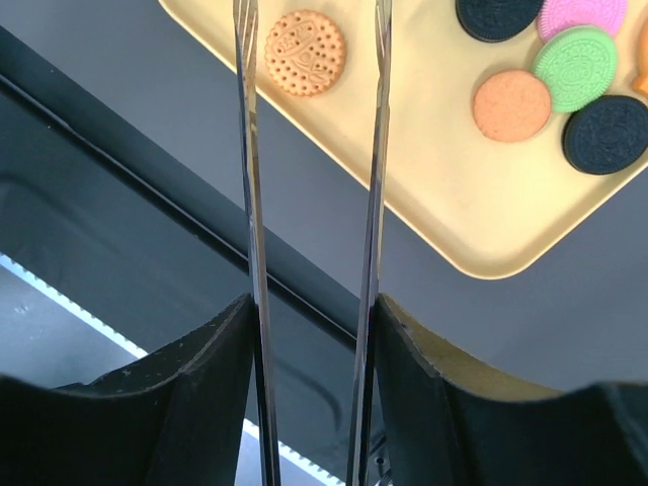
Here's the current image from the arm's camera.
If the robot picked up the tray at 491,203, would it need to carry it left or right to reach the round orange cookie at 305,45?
left
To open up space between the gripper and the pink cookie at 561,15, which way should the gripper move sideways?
left
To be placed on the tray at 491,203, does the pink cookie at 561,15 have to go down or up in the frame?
down
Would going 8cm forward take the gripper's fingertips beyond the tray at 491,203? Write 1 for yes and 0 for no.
0
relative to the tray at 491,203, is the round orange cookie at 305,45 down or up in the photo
up
